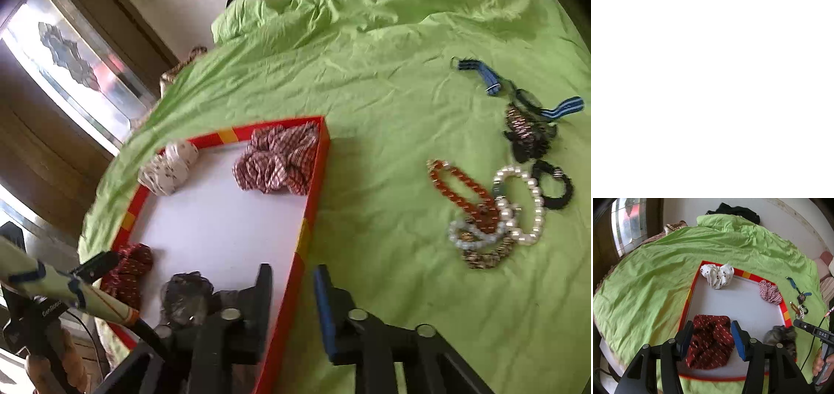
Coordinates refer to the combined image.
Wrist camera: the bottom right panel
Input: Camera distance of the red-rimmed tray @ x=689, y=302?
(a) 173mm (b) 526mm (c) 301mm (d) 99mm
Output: a
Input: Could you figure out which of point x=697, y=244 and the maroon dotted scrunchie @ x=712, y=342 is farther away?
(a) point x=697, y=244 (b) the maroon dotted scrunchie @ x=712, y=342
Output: a
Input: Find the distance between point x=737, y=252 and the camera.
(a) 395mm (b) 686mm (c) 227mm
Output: a
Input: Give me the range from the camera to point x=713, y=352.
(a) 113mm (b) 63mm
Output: a
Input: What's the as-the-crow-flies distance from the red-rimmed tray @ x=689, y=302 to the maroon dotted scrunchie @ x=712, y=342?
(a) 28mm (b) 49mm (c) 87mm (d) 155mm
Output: c
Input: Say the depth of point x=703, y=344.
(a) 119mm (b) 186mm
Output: a
